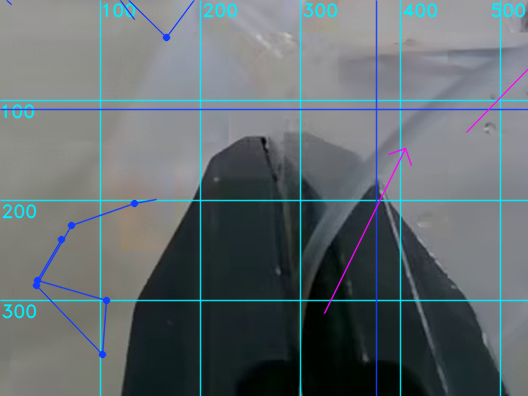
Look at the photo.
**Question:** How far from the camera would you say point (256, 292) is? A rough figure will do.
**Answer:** Close to 0.06 m.

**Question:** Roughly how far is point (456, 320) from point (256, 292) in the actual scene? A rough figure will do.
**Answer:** roughly 0.02 m

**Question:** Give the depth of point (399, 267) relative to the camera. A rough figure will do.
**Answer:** Approximately 0.07 m.

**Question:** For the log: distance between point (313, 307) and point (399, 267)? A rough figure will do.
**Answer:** Around 0.01 m.

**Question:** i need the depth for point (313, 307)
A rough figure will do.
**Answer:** The camera is 0.07 m from point (313, 307).

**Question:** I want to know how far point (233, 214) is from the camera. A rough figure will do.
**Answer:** It's roughly 0.07 m from the lens.

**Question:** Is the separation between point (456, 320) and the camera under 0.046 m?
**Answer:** No.

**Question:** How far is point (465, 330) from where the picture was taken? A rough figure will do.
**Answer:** Somewhere near 0.06 m.

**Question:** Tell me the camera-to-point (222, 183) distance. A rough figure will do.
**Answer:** Roughly 0.08 m from the viewpoint.

